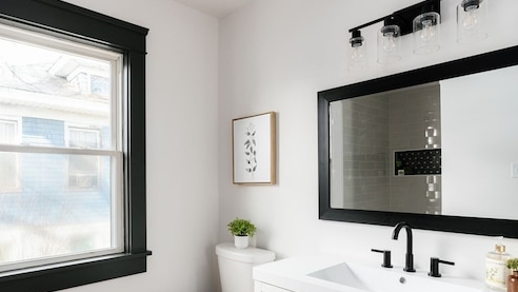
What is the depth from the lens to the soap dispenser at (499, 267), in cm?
129.9
